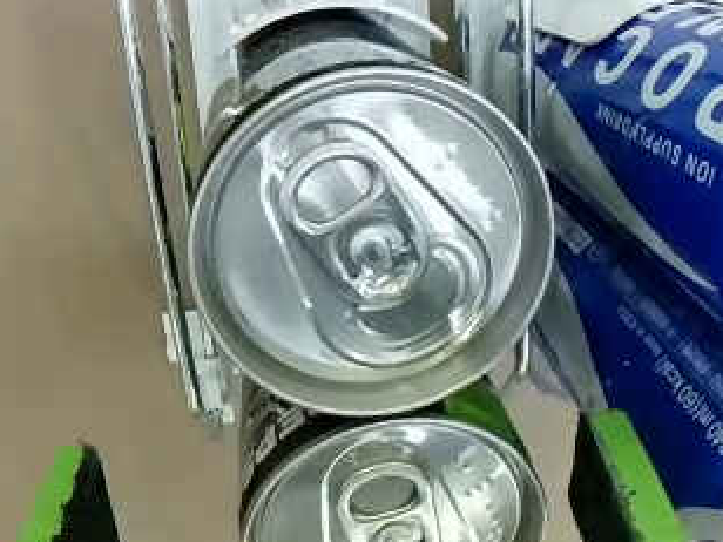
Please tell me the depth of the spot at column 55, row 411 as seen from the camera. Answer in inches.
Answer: 10.5 inches
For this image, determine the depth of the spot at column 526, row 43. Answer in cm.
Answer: 20.4 centimetres
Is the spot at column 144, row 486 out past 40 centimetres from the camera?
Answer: No
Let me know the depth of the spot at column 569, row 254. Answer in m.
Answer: 0.207 metres
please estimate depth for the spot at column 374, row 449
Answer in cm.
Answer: 13.4 centimetres
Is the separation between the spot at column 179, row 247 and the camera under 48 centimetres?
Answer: Yes
